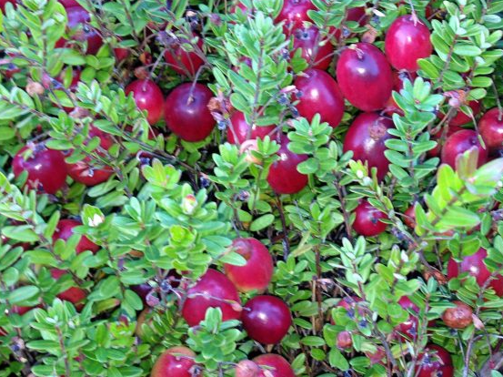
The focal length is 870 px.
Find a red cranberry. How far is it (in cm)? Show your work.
Location: (365, 76)
Edges: (354, 44), (376, 110)
Size in pixels = √((376 - 354)² + (110 - 44)²) = 70 px
Physical size ≈ 1.8 cm
Depth = focal length × physical size / size in pixels = 870 × 1.8 / 70 = 22.4 cm
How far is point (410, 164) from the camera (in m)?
0.211
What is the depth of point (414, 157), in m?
0.208
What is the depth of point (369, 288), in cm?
19.4
